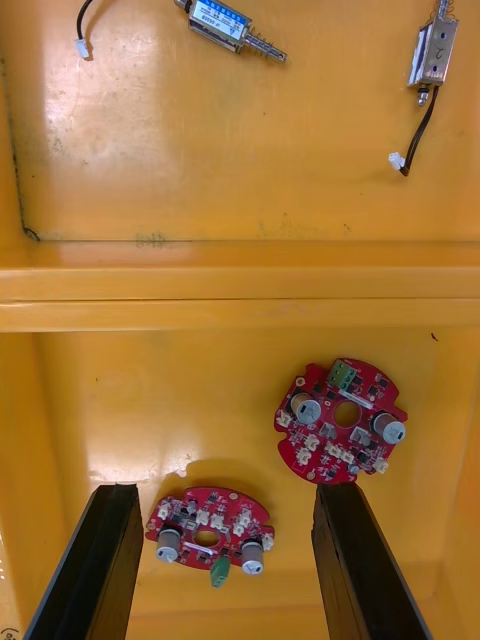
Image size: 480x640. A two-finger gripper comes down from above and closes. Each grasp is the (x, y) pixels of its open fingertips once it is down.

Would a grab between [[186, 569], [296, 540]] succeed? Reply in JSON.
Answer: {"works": true}

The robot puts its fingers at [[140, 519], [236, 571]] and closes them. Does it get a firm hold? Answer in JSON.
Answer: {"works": true}

